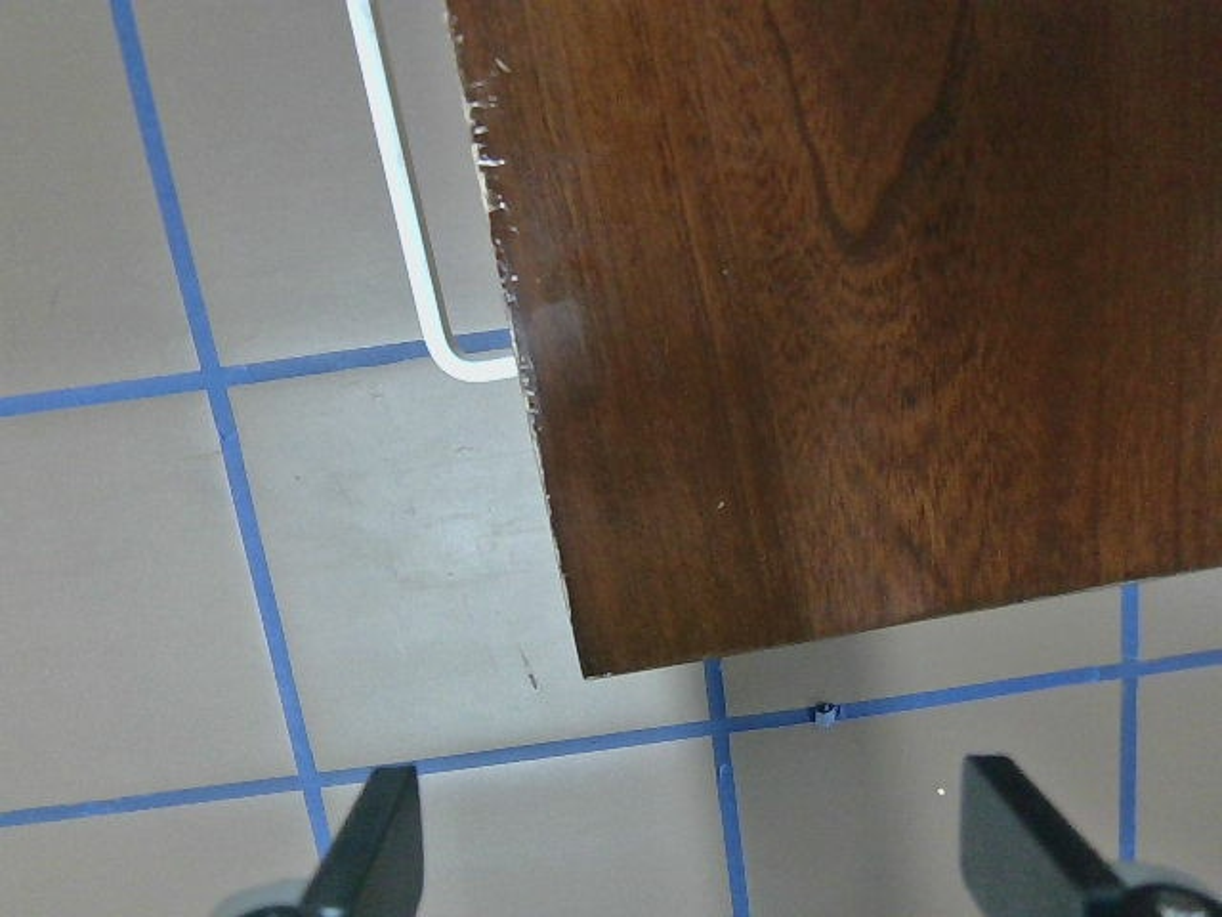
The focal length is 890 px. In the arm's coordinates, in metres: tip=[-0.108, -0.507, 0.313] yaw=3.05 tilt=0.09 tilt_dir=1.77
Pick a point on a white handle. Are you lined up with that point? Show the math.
White handle: at (417, 243)
Going straight down, the gripper lands at: (650, 580)
Gap right in the picture ≈ -0.077 m
Gap up in the picture ≈ 0.104 m
Picture right, in the arm's axes = (cos(yaw), sin(yaw)) = (cos(3.05), sin(3.05)) = (-0.996, 0.091)
Picture up, in the arm's axes = (-sin(yaw), cos(yaw)) = (-0.091, -0.996)
Move = gap right × picture right + gap up × picture up = -0.077 × (-0.996, 0.091) + 0.104 × (-0.091, -0.996) = (0.067, -0.111) m
Goal = tip + move = (-0.108, -0.507) + (0.067, -0.111) = (-0.041, -0.618) m
Distance to move = √(0.067² + (-0.111)²) = 0.130 m
Lined up (within 0.02 m)? 0.130 ≥ 0.02, so no
